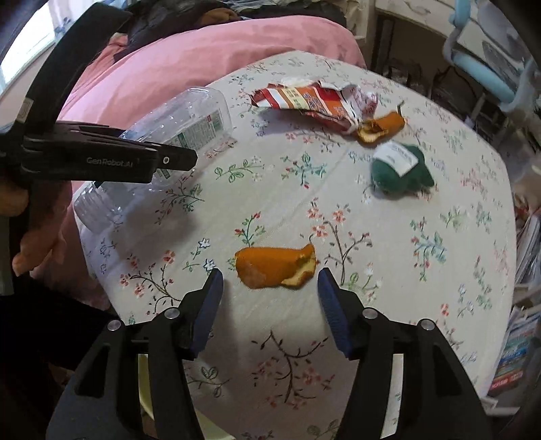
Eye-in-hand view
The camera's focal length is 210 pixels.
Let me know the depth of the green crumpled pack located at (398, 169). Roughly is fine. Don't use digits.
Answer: six inches
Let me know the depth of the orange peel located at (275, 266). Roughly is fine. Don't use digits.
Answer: four inches
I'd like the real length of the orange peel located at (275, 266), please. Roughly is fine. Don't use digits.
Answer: two inches
